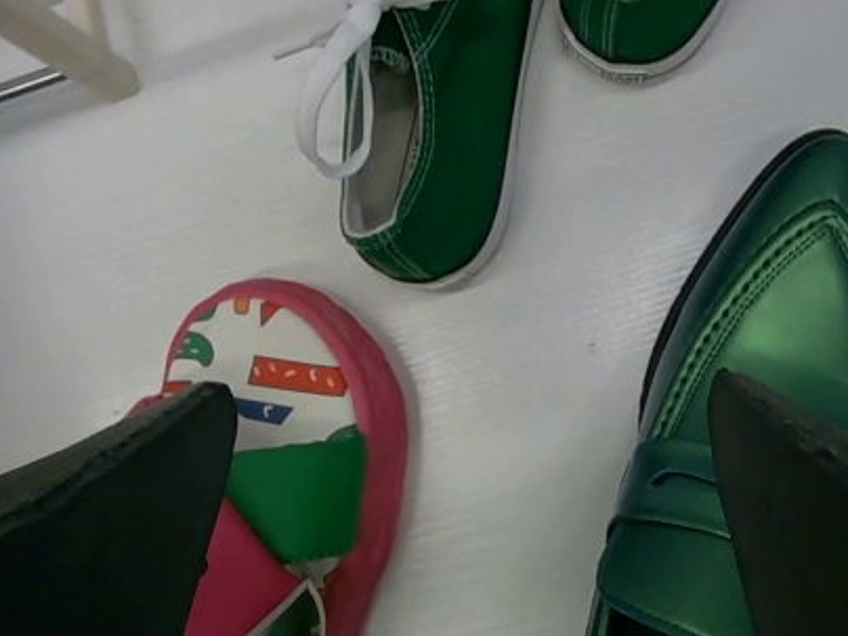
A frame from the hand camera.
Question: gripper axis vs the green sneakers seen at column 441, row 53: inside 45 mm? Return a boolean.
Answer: False

